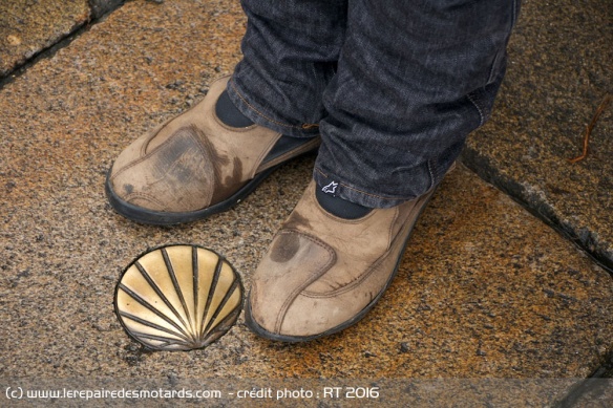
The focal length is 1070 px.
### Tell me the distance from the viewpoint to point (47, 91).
120.6 cm.

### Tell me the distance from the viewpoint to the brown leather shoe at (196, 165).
108.2 cm.

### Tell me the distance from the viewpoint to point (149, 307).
104.6 cm.

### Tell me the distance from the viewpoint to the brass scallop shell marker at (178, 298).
105.5 cm.

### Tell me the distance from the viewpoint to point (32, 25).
126.6 cm.

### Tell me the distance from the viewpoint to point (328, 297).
101.2 cm.

